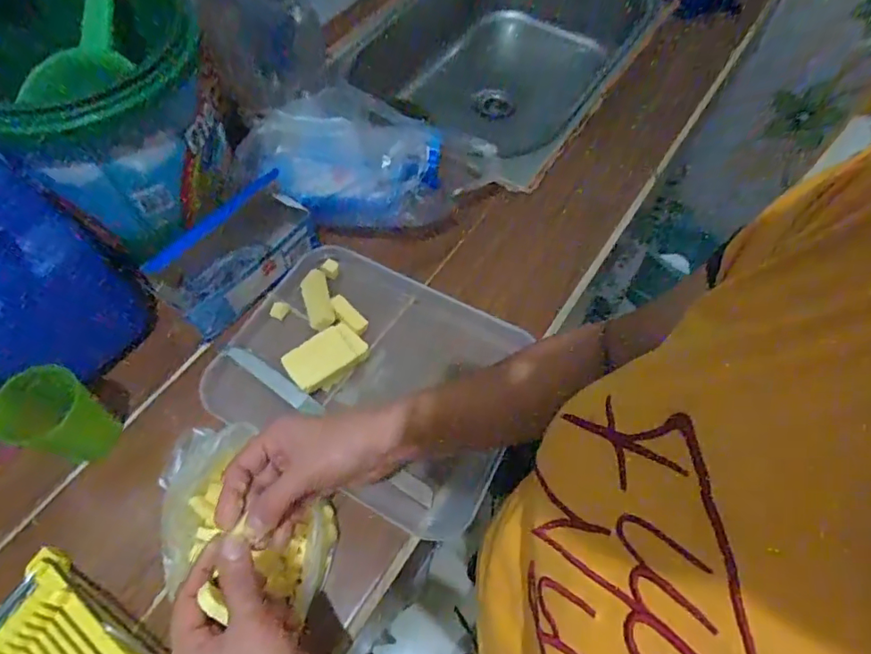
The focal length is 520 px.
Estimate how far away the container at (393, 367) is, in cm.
55.0
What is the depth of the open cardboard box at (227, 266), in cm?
57.5
